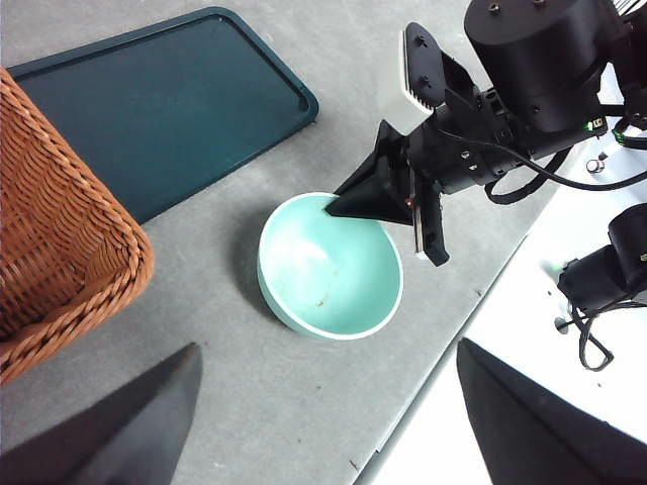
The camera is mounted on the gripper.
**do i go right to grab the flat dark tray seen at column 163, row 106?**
No

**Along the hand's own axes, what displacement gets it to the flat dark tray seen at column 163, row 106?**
Left by 151 millimetres, up by 41 millimetres, forward by 322 millimetres

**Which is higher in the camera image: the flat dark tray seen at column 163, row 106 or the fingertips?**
The flat dark tray seen at column 163, row 106

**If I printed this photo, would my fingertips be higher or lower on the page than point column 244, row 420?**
Higher

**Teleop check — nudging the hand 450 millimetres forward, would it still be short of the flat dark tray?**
No

